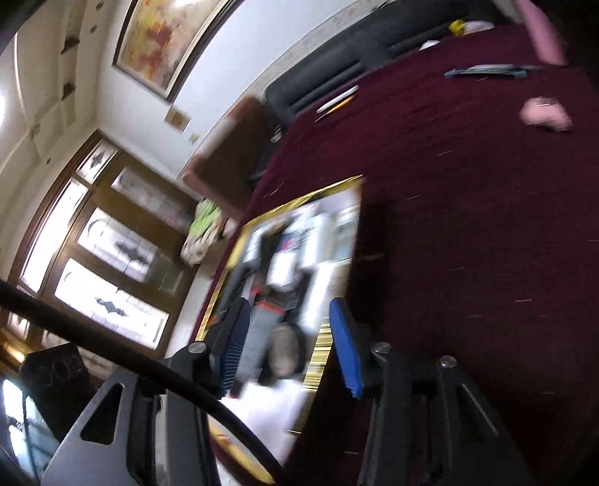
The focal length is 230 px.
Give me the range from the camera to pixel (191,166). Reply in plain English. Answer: The z-distance from the camera to pixel (191,166) is 1.262 m.
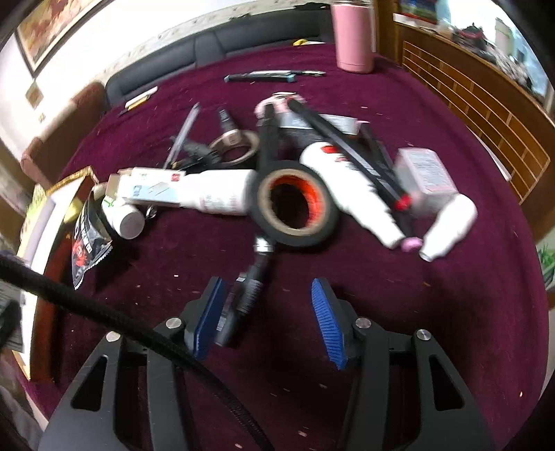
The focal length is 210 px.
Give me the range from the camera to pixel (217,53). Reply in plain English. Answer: The z-distance from the camera to pixel (217,53) is 0.980 m.
